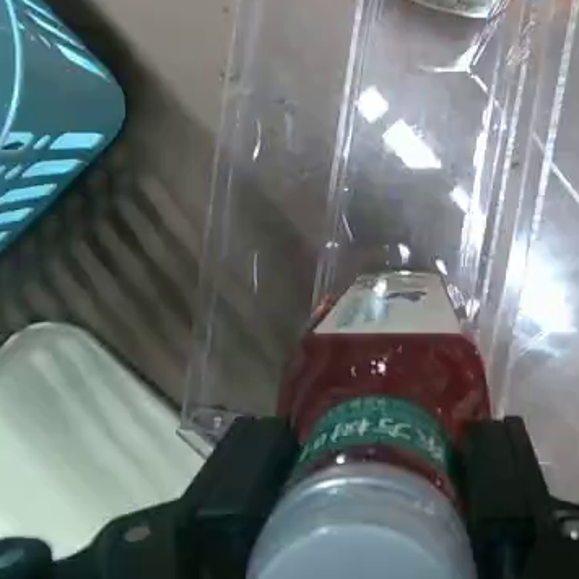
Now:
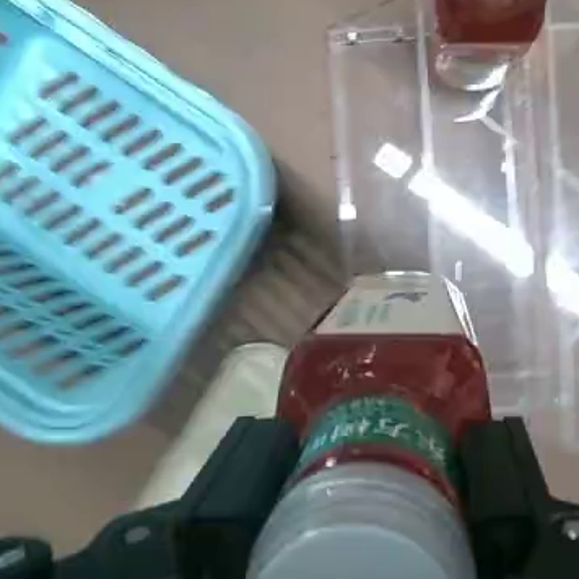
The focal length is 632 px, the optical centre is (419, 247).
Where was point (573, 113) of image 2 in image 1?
out of view
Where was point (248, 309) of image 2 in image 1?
[62, 275]
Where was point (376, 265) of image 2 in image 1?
[258, 248]
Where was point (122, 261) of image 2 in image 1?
out of view
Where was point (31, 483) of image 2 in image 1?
out of view
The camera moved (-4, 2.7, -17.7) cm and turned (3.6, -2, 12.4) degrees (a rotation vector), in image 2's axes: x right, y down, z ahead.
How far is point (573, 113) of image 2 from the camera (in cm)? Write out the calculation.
In image 1: out of view, so can't triangulate
Depth by eye ≈ 54.7 cm
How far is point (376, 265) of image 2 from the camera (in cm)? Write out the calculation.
In image 1: (258, 248)
Lens distortion: small
With the camera's turn undone = (258, 248) rotated by (-3.6, 2, -12.4) degrees = (289, 319)
Shift in x = 289 - 376 = -87 px
Pixels from centre = 289 - 419 = -130 px
Depth = (focal length * move right - pixels from centre * move ahead) / shift = (632 * (-4) - (-130) * (-17.7)) / (-87) = (-2528 - 2301) / (-87) = -4829 / (-87) = 55.5 cm
